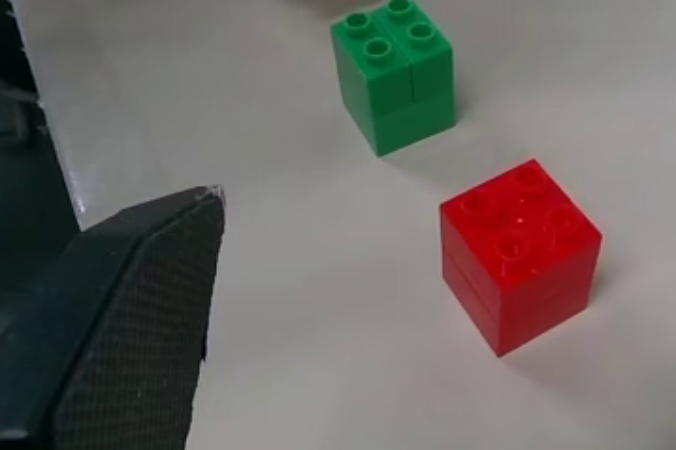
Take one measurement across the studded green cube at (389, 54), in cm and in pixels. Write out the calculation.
Physical span ≈ 4.6 cm
Edge pixels: (373, 9), (420, 139)
Span in the image = sqrt((420 - 373)^2 + (139 - 9)^2) = 138 px
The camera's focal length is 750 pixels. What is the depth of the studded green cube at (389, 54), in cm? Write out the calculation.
Distance from the camera = focal length * physical span / span in the image = 750 * 4.6 / 138 = 25.0 cm
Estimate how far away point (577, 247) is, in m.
0.18
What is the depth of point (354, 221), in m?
0.23
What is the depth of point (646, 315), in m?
0.20
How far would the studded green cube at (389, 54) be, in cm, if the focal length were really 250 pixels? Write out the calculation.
Distance from the camera = focal length * physical span / span in the image = 250 * 4.6 / 138 = 8.3 cm
